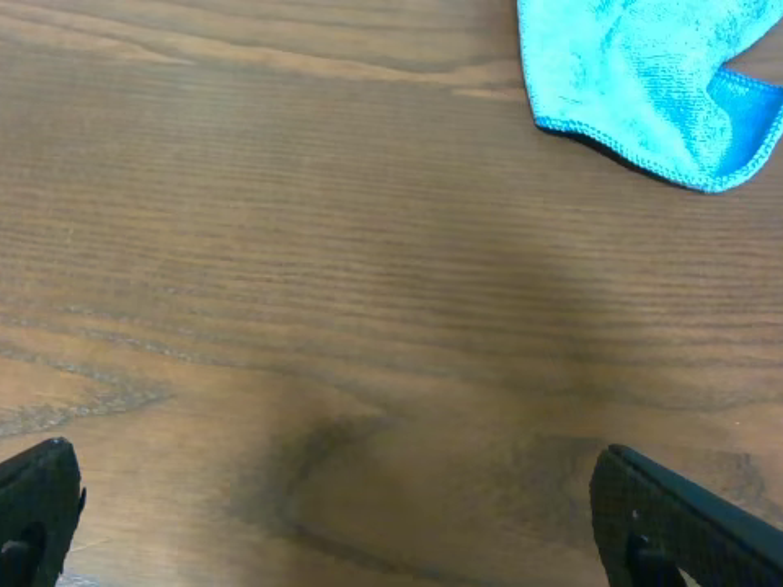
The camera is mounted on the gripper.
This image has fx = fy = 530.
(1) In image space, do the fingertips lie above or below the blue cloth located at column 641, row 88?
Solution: below
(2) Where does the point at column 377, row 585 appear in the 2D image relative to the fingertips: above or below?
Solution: below
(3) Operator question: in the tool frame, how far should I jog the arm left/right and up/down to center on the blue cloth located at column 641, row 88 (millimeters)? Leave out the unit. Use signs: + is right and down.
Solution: (162, -54)
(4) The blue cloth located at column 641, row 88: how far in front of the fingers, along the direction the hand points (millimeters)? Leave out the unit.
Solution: 223
